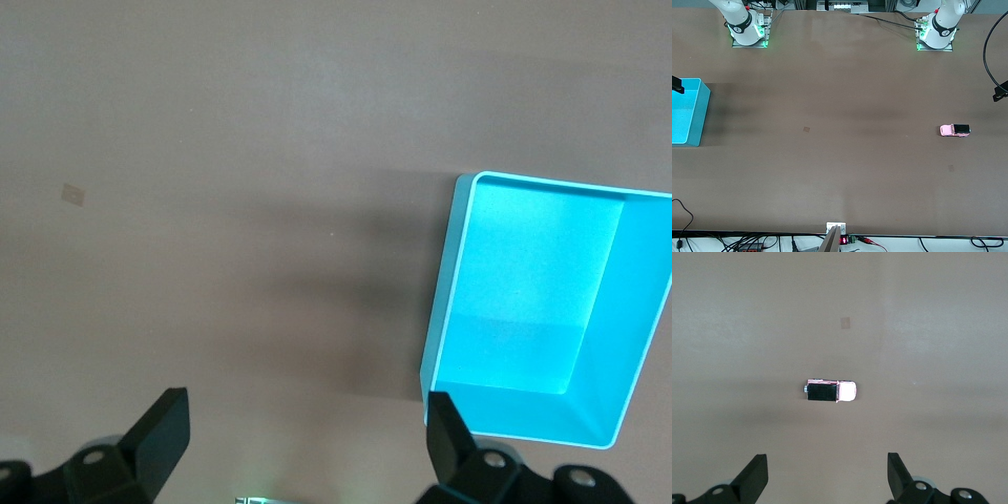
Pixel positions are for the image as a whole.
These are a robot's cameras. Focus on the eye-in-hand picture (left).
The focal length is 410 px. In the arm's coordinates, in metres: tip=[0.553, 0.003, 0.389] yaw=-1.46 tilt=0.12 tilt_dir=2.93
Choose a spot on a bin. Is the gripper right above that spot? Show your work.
Bin: pixel (447, 304)
Spot straight below the gripper: (338, 231)
Error right in the image ≈ 0.127 m
Error up in the image ≈ -0.072 m
Image right, in the arm's axes = (cos(yaw), sin(yaw)) = (cos(-1.46), sin(-1.46)) = (0.111, -0.994)
Image up, in the arm's axes = (-sin(yaw), cos(yaw)) = (0.994, 0.111)
Move = error right × image right + error up × image up = 0.127 × (0.111, -0.994) + (-0.072) × (0.994, 0.111) = (-0.057, -0.134) m
New position = tip + move = (0.553, 0.003) + (-0.057, -0.134) = (0.496, -0.131) m
Distance to move = √((-0.057)² + (-0.134)²) = 0.146 m
Lined up (within 0.02 m)? 0.146 ≥ 0.02, so no
